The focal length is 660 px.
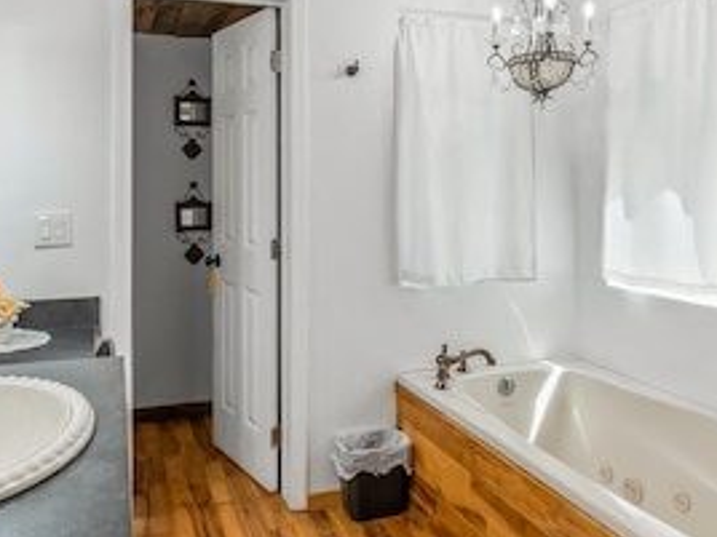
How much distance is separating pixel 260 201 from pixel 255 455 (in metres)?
1.08

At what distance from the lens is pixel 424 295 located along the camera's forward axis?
2787 millimetres

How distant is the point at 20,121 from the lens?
2127 mm

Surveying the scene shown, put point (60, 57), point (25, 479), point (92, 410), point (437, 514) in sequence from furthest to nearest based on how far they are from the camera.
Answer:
1. point (437, 514)
2. point (60, 57)
3. point (92, 410)
4. point (25, 479)

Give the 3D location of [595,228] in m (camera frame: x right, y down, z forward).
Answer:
(1.01, -0.20, 2.91)

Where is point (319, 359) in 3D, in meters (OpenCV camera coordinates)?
(-0.16, 0.33, 2.65)

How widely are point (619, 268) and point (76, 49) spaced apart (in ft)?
7.34

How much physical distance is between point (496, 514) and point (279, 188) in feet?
4.49

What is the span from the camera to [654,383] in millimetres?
2723

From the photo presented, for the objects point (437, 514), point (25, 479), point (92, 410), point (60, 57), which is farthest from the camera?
point (437, 514)

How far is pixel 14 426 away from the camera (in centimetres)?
133

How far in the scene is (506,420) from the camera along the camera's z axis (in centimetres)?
282

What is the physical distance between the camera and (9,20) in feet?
6.76

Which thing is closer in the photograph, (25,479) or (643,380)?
(25,479)

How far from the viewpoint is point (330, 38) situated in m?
2.49

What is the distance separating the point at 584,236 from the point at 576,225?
2.5 inches

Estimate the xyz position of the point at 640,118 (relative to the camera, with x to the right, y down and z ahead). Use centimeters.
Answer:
(107, -60, 254)

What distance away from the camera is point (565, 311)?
120 inches

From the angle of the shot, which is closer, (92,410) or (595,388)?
(92,410)

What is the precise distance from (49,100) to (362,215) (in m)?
1.25

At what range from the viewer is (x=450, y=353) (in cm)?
286

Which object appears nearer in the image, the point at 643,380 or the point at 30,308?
the point at 30,308

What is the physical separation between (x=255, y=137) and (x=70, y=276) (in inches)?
36.6
